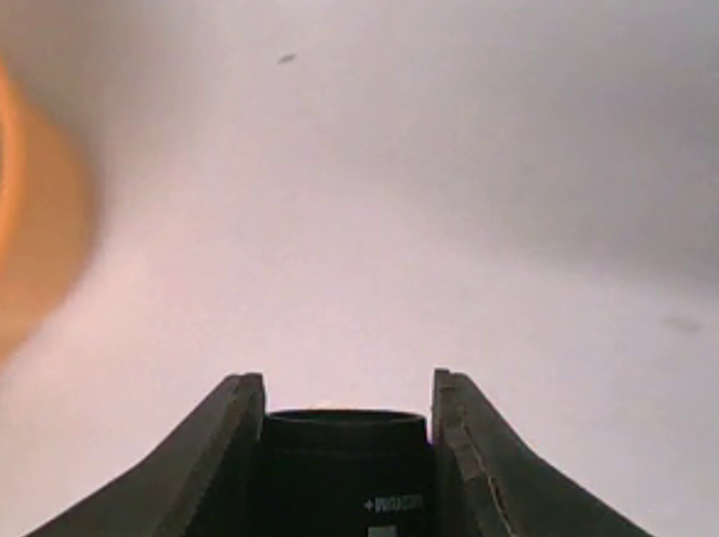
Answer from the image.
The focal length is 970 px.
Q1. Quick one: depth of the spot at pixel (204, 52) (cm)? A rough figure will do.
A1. Looks like 29 cm.

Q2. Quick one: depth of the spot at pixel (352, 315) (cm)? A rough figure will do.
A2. Looks like 27 cm.

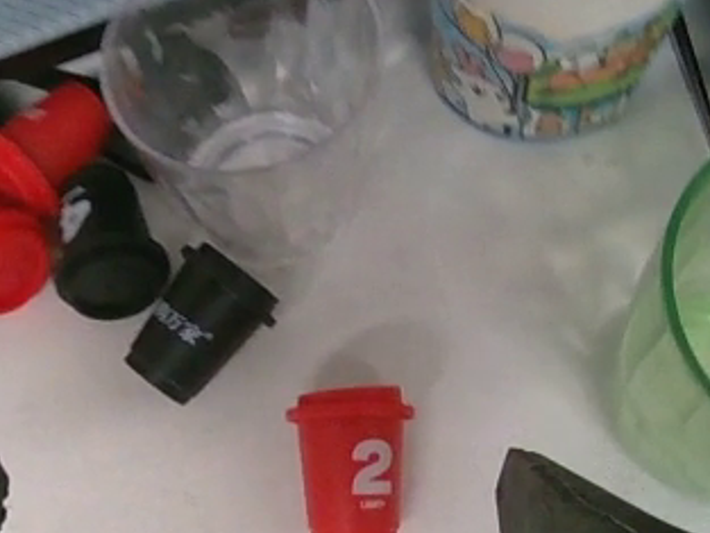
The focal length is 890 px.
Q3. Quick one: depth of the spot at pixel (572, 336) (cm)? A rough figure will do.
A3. Looks like 28 cm.

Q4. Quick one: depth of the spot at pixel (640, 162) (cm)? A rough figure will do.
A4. Looks like 31 cm.

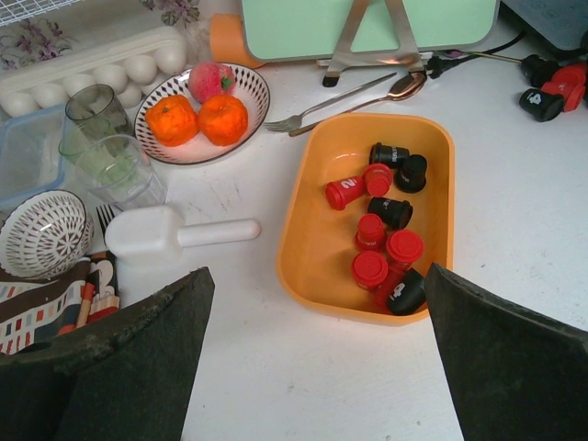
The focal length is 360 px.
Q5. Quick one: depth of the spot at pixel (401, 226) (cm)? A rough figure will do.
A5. Looks like 40 cm.

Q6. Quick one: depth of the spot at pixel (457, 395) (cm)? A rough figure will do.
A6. Looks like 11 cm.

